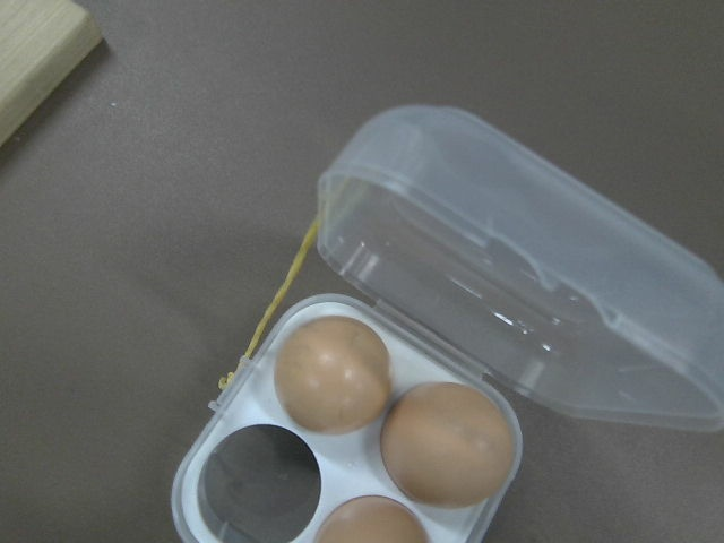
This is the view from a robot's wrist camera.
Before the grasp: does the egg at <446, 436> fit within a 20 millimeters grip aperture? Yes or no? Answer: No.
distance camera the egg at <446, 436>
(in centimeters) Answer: 16.7
